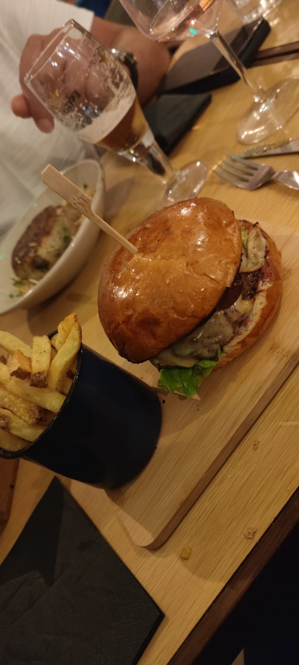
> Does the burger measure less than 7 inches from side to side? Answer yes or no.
yes
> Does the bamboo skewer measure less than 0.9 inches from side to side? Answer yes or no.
yes
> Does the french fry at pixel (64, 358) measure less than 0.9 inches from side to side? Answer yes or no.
yes
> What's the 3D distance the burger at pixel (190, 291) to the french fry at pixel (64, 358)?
around 3.5 inches
